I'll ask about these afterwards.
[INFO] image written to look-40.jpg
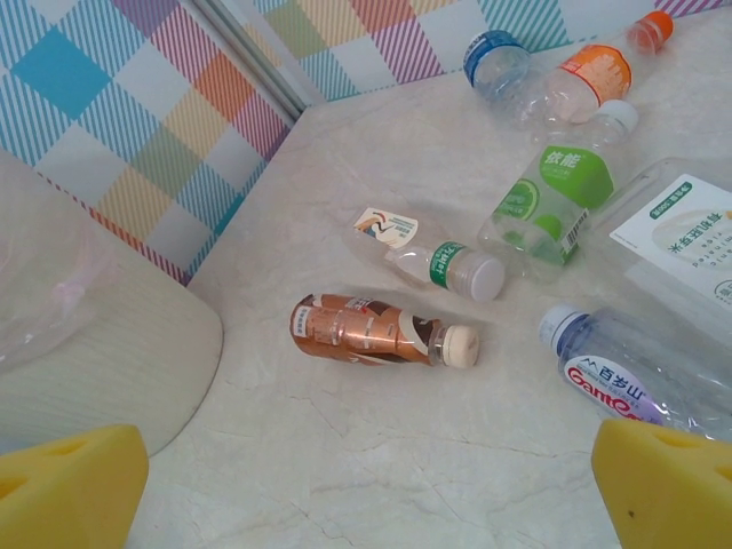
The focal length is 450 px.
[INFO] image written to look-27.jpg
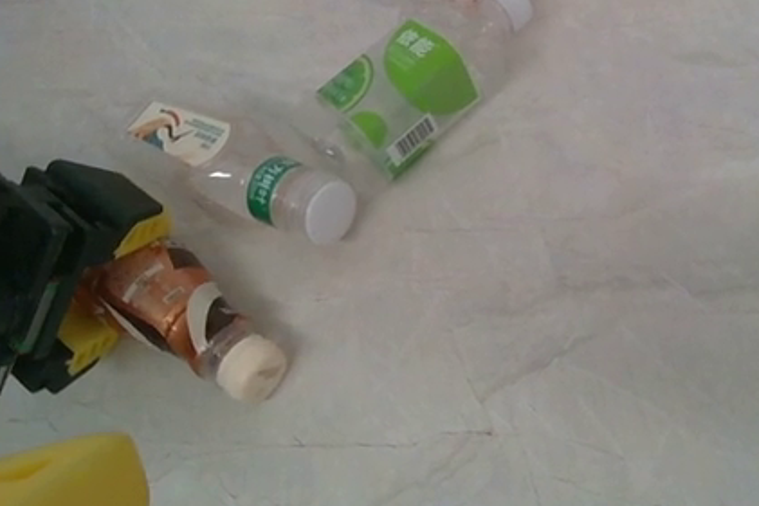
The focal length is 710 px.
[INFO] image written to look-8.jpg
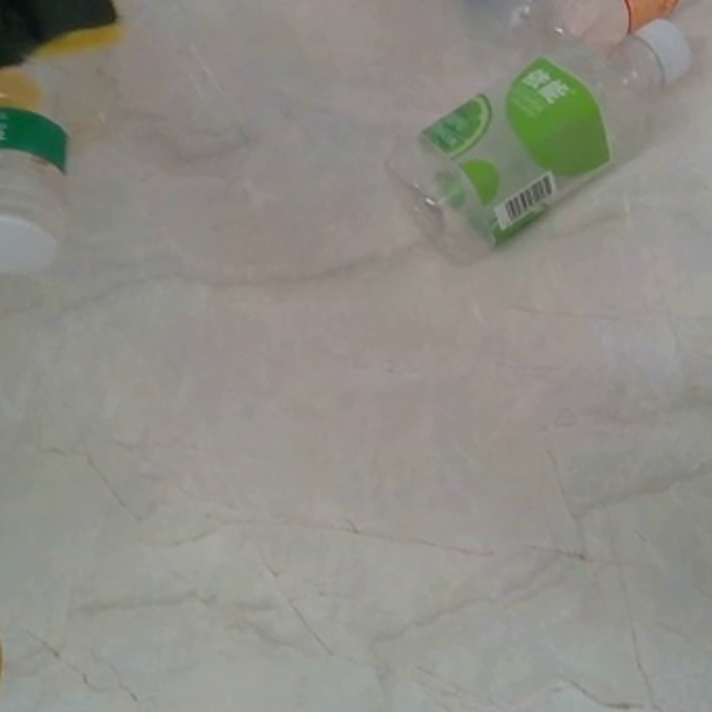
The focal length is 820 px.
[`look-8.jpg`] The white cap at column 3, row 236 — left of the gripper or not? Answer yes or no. Yes
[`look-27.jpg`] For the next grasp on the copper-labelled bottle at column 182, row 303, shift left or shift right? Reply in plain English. That's left.
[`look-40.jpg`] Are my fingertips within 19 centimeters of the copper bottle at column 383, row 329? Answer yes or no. No
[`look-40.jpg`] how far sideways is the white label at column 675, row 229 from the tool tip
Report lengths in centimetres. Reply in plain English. Best guess: 18.7 centimeters to the right.
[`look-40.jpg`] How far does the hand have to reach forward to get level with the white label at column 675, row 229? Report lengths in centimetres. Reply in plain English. 18.7 centimeters or so.
